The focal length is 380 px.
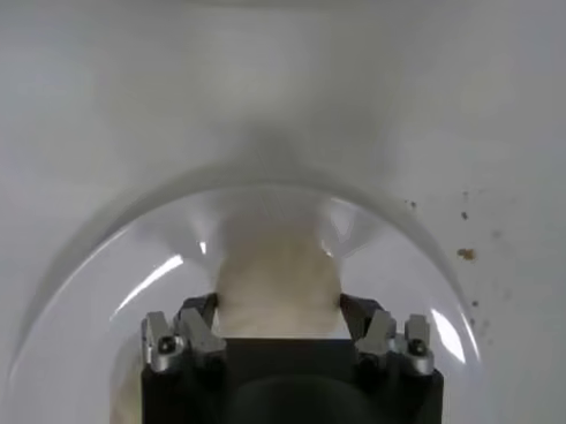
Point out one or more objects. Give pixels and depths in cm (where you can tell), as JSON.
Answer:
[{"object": "plate", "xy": [97, 300], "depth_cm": 23.0}, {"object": "baozi", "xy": [279, 287]}]

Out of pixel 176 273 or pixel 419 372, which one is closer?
pixel 419 372

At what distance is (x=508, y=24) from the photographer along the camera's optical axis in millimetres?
320

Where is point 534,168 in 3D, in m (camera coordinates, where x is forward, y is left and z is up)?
(0.315, -0.200, 0.034)

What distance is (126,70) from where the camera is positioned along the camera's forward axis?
0.852 ft

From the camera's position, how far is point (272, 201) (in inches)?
9.81

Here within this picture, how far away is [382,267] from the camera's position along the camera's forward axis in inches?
10.47

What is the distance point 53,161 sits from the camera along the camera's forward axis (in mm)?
247

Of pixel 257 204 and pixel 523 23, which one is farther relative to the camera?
pixel 523 23

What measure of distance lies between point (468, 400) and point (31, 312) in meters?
0.305

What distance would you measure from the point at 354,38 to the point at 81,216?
23.6 centimetres

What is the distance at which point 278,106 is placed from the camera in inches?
10.95

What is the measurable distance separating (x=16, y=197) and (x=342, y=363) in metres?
0.229

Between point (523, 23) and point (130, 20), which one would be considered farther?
point (523, 23)

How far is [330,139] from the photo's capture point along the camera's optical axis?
0.931 feet

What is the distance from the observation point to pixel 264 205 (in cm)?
25.0

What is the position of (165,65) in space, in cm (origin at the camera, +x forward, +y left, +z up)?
(26.5, 8.3, 10.3)

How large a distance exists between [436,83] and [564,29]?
0.416 feet
